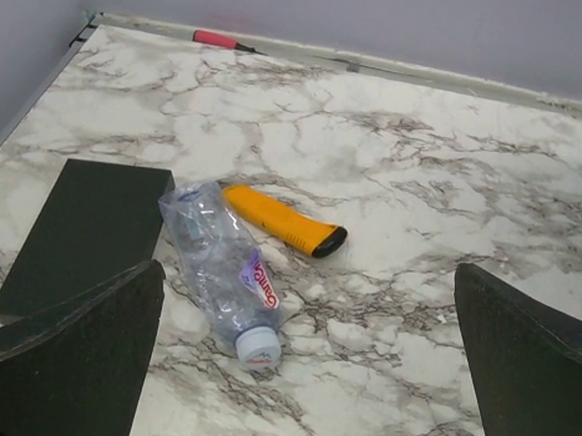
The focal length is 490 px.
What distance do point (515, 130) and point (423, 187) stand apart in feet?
0.51

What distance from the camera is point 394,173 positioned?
0.51 m

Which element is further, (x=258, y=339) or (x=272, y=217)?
(x=272, y=217)

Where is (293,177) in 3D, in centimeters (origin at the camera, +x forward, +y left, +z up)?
(50.4, -0.3, 4.2)

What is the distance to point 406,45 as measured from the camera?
0.61 m

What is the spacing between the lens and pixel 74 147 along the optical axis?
520 millimetres

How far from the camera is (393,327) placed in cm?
41.2

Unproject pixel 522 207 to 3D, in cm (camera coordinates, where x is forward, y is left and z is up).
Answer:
(48.7, -24.0, 1.1)

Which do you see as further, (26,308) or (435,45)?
(435,45)

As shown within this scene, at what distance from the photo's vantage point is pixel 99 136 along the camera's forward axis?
0.53m

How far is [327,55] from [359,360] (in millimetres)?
402

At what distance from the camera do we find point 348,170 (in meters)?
0.51

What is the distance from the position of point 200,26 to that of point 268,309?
0.44 m

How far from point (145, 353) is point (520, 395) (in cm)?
9.6

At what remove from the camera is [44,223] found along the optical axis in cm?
43.6

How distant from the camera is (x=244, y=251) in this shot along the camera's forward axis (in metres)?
0.43

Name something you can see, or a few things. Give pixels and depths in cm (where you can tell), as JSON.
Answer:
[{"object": "red pen", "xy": [222, 37], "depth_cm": 63.0}, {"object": "crushed clear bottle", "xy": [226, 263]}]

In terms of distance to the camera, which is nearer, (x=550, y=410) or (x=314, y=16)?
(x=550, y=410)
